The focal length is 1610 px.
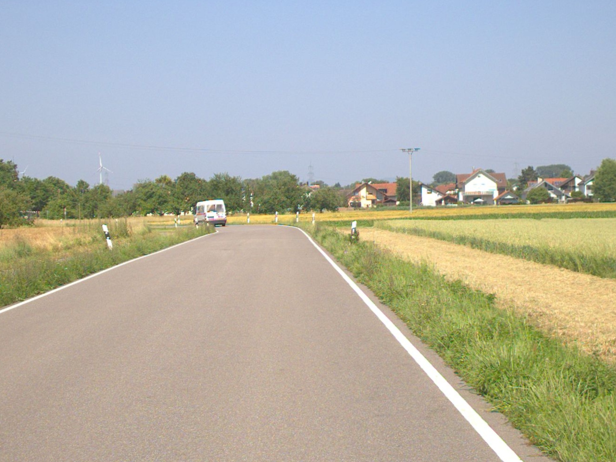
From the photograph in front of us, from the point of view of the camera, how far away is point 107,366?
49.1 ft

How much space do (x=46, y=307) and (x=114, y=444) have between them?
14.7 metres

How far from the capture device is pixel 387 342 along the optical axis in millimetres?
17428

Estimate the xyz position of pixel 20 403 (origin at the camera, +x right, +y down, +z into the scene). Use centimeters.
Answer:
(-220, 131, 1235)

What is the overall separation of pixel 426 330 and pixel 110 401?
285 inches

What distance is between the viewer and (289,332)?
1862 cm

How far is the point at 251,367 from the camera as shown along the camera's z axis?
1468 cm

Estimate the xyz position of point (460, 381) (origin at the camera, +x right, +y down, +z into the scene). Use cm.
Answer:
(130, 128, 1379)

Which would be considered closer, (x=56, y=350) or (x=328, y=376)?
(x=328, y=376)

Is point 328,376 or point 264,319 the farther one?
point 264,319

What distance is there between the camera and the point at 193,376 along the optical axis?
13825mm

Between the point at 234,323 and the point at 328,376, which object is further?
the point at 234,323

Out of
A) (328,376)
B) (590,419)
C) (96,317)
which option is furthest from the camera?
(96,317)

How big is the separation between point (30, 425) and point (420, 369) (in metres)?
4.76

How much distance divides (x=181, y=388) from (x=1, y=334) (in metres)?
6.89

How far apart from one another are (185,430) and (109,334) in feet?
27.3

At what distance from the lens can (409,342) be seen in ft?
57.1

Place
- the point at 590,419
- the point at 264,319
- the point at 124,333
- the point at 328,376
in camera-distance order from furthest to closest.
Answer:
the point at 264,319 → the point at 124,333 → the point at 328,376 → the point at 590,419

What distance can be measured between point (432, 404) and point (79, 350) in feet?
19.0

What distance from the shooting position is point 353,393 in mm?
12809

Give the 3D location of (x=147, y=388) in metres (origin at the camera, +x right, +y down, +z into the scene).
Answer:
(-1.29, 1.26, 12.98)

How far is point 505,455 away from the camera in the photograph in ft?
31.8

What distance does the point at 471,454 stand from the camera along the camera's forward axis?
978cm
